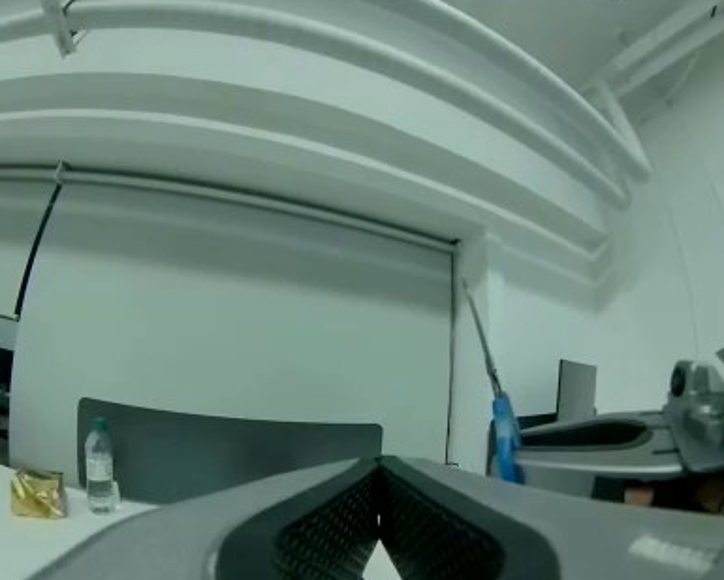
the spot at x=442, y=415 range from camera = 43.7 inches.
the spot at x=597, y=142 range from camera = 33.4 inches.
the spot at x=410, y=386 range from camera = 43.3 inches.
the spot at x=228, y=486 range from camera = 23.1 inches.
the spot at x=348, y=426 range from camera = 28.5 inches.
